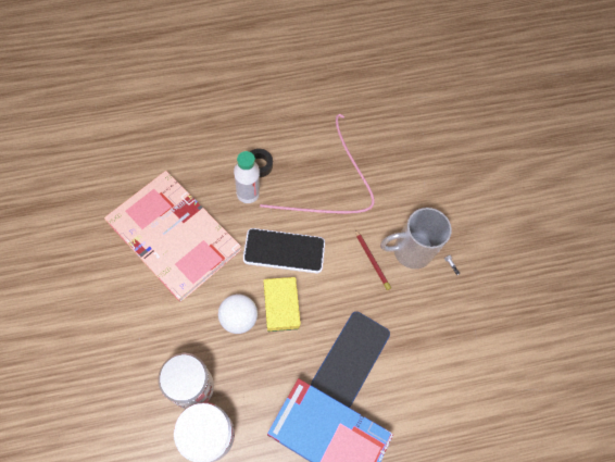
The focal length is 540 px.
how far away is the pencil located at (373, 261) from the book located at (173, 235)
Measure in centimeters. 36.5 cm or so.
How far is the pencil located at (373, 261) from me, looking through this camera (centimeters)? Depth: 99.2 cm.
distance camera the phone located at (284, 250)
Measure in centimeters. About 98.9 cm from the camera.
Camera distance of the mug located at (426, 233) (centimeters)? It's roughly 101.0 cm from the lens.
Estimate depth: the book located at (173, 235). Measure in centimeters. The depth is 97.2 cm.
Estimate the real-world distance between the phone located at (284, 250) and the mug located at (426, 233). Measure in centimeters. Approximately 26.3 cm.
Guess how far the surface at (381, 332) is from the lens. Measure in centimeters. 94.2 cm or so.
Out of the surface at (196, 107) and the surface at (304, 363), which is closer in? Looks like the surface at (304, 363).
